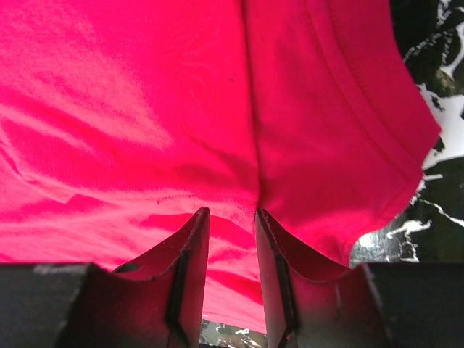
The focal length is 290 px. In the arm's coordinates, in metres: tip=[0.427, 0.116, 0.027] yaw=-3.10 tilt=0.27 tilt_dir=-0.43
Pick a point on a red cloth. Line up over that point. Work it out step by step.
Red cloth: at (148, 112)
Where the gripper would land: (233, 207)
Offset right in the picture ≈ -0.041 m
Offset up in the picture ≈ 0.049 m
Picture right, in the arm's axes = (cos(yaw), sin(yaw)) = (cos(-3.10), sin(-3.10)) = (-0.999, -0.042)
Picture up, in the arm's axes = (-sin(yaw), cos(yaw)) = (0.042, -0.999)
Move = offset right × picture right + offset up × picture up = -0.041 × (-0.999, -0.042) + 0.049 × (0.042, -0.999) = (0.043, -0.047) m
Goal = tip + move = (0.427, 0.116) + (0.043, -0.047) = (0.470, 0.069) m
Length of the move = √(0.043² + (-0.047)²) = 0.064 m
Lined up before moving (within 0.02 m)? 0.064 ≥ 0.02, so no
